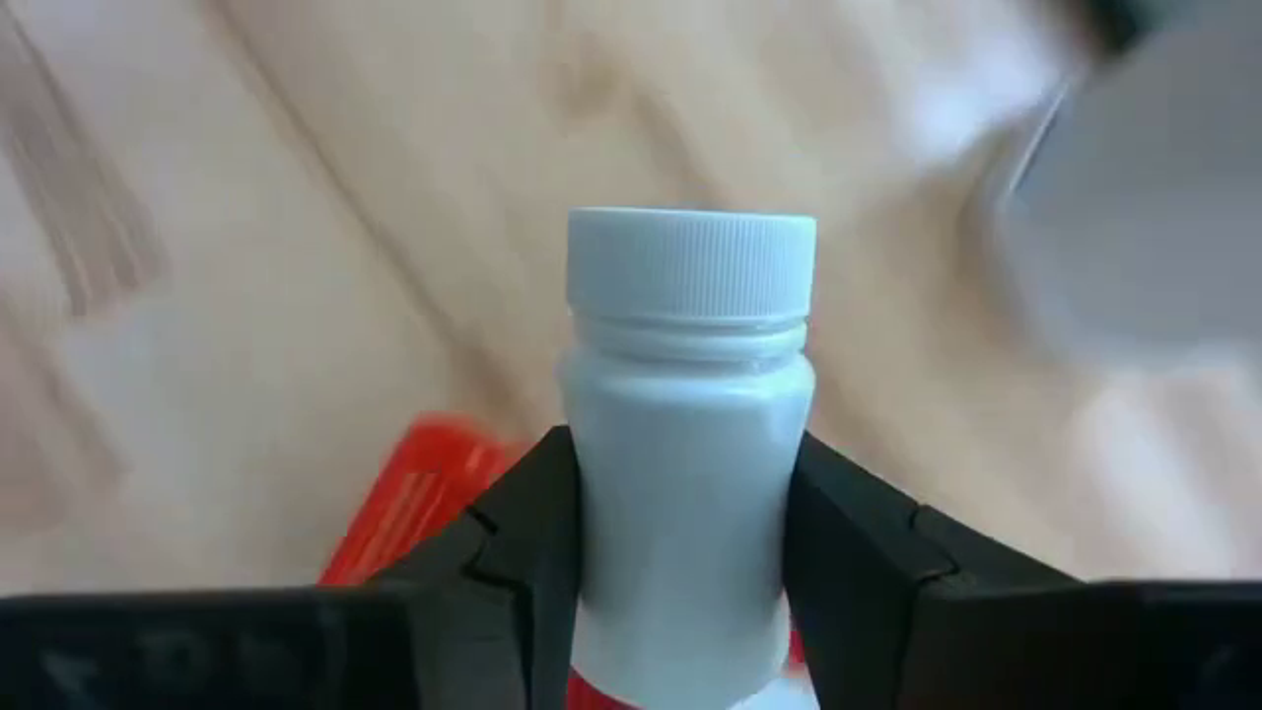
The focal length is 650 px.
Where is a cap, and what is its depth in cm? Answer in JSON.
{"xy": [667, 265], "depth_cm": 7.7}
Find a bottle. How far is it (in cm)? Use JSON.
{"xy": [685, 373], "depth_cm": 7.9}
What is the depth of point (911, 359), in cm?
27.2
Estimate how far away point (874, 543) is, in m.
0.066
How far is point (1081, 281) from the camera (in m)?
0.251
